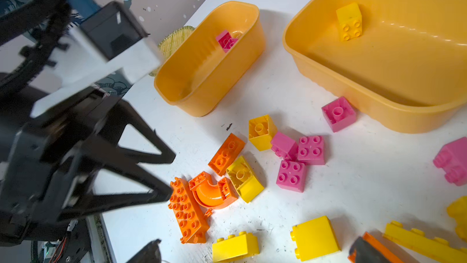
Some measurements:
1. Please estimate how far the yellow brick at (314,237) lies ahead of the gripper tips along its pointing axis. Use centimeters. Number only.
7.2
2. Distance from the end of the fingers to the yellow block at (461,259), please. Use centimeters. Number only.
17.1
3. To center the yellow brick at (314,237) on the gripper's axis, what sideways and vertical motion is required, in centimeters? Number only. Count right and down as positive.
(5.8, 8.6)
